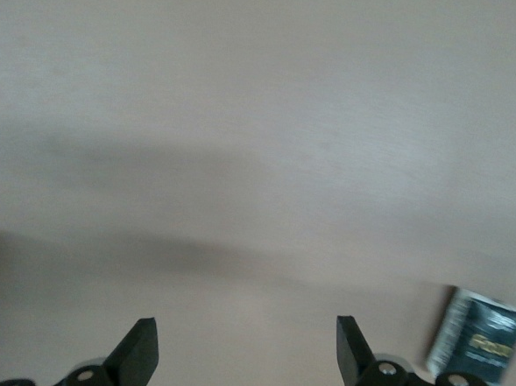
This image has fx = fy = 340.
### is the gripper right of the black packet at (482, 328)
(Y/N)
N

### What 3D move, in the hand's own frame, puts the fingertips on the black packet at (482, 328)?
right: 7.1 in, down: 2.0 in, forward: 3.7 in

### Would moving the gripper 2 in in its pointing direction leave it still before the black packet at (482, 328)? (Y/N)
Y

